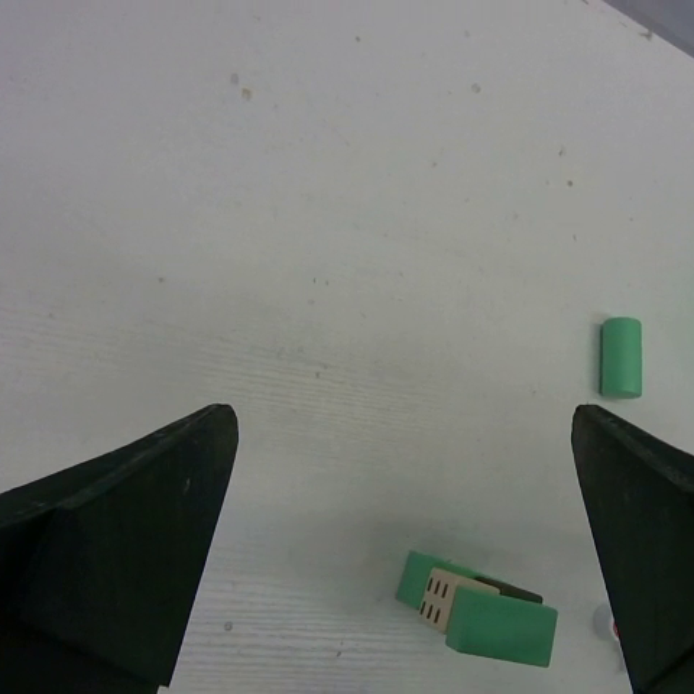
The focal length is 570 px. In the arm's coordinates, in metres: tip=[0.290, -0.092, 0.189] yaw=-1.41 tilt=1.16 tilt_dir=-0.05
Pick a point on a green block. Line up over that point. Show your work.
Green block: pixel (499, 628)
Going straight down, the gripper lands at: (261, 477)
Error right in the picture ≈ 0.111 m
Error up in the picture ≈ -0.075 m
Picture right, in the arm's axes = (cos(yaw), sin(yaw)) = (cos(-1.41), sin(-1.41)) = (0.160, -0.987)
Picture up, in the arm's axes = (-sin(yaw), cos(yaw)) = (0.987, 0.160)
Move = error right × picture right + error up × picture up = 0.111 × (0.160, -0.987) + (-0.075) × (0.987, 0.160) = (-0.056, -0.122) m
Goal = tip + move = (0.290, -0.092) + (-0.056, -0.122) = (0.234, -0.214) m
Length of the move = √((-0.056)² + (-0.122)²) = 0.134 m
Lined up to begin with (within 0.02 m)? 0.134 ≥ 0.02, so no
